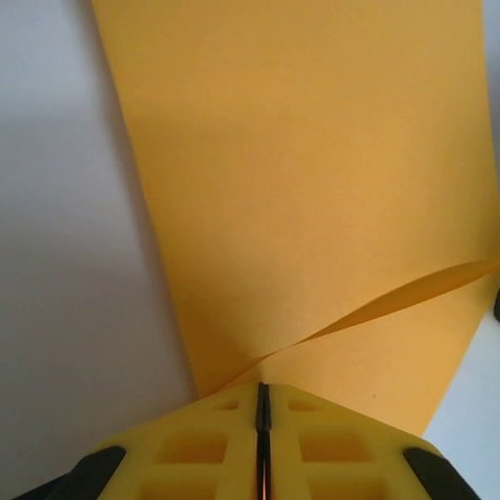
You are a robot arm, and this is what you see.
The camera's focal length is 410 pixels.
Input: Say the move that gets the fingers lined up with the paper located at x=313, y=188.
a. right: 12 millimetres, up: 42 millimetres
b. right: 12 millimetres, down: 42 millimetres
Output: a.
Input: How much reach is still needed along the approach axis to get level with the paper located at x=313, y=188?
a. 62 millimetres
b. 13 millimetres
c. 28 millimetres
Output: c.
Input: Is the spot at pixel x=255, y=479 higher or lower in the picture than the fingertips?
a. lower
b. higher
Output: a.
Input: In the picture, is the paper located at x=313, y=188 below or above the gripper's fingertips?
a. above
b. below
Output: a.
